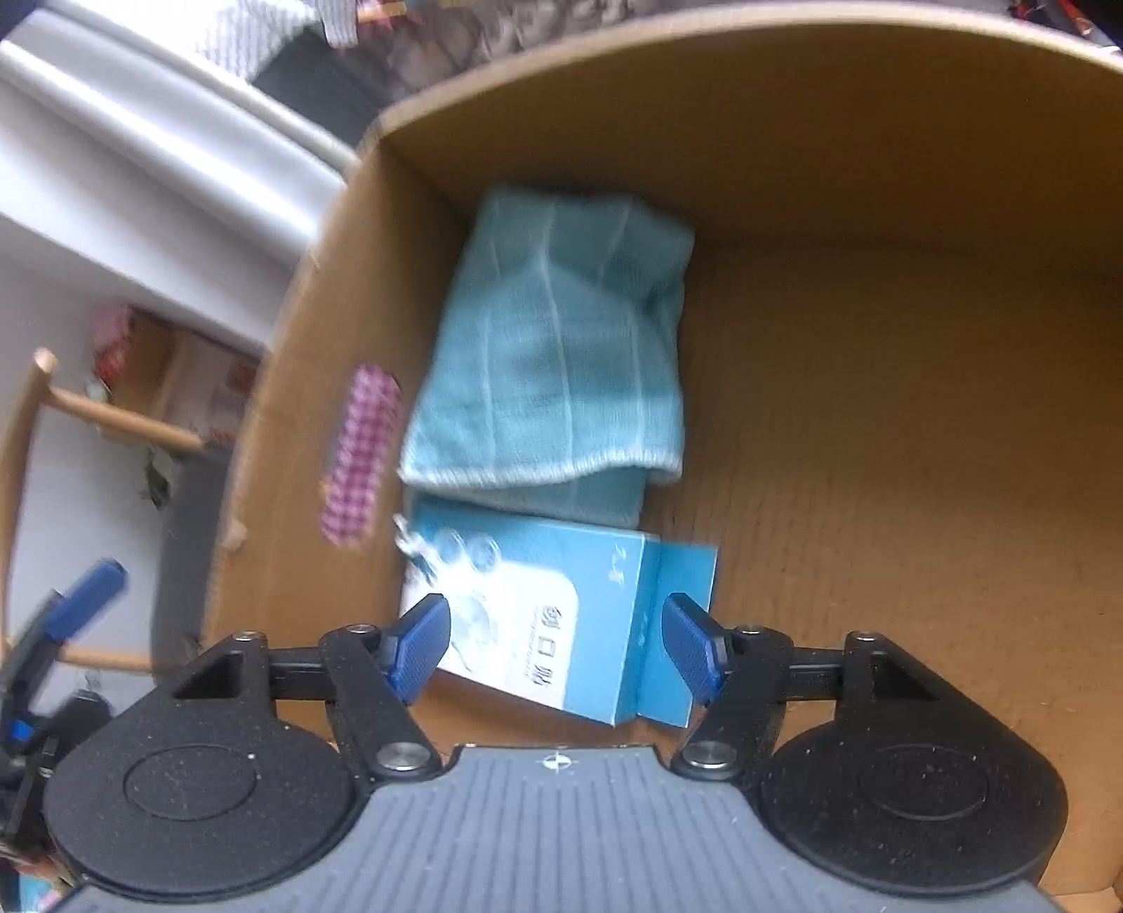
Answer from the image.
need width of the cloth @ <552, 397>
9.8 centimeters

Judging from the image, how far is the cloth @ <552, 397> from the box @ <555, 607>?
7.6 centimeters

